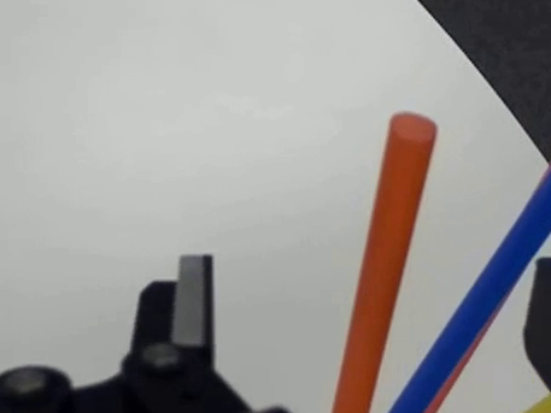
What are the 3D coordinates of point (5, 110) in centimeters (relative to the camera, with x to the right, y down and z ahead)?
(-12.3, -4.4, 36.7)

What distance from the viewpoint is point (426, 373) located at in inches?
8.27

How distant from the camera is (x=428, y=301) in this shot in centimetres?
44.2

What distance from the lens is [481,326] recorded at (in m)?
0.20

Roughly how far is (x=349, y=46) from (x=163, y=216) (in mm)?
193

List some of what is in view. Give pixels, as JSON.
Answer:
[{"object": "blue straw", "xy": [525, 243]}]

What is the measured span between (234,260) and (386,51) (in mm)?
207

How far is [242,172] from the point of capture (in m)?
0.42

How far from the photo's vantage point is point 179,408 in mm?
108

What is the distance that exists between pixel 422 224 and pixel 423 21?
0.17 metres

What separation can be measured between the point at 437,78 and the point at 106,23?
226mm

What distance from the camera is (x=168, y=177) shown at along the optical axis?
1.297 ft

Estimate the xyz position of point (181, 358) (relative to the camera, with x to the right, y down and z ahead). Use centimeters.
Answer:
(-1.4, 2.2, 11.8)

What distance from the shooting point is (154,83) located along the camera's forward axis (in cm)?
42.1

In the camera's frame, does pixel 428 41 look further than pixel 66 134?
Yes

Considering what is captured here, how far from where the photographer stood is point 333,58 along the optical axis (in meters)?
0.50

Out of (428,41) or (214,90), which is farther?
(428,41)

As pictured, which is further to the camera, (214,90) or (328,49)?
(328,49)
